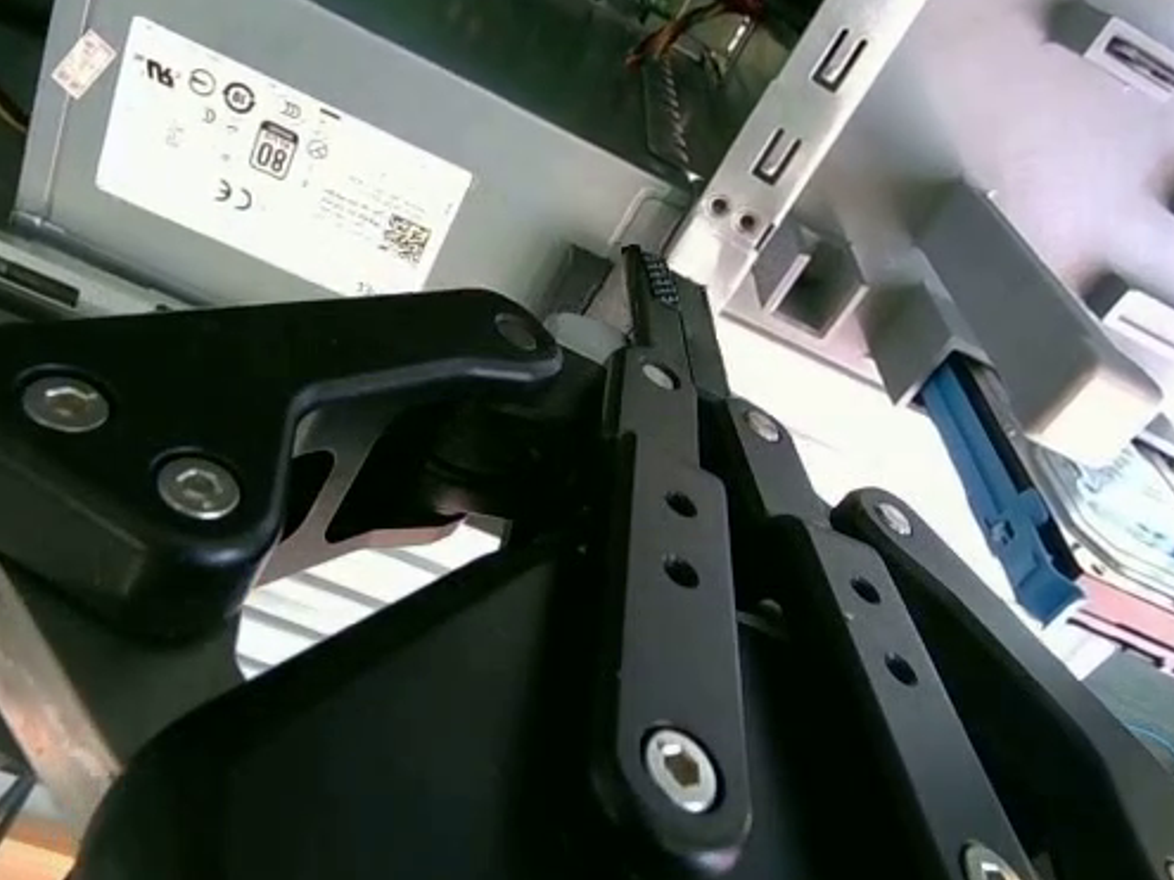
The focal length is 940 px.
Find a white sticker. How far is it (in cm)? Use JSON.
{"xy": [221, 150], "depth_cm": 20.9}
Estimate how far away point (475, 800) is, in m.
0.06
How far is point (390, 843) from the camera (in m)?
0.06
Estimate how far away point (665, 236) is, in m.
0.21
